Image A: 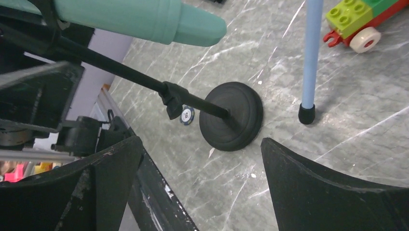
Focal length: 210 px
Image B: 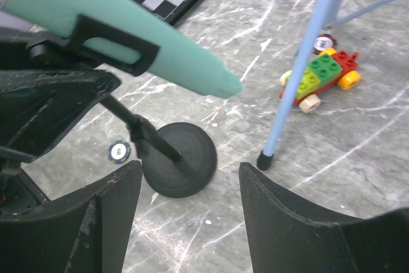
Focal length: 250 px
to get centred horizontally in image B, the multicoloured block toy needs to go left.
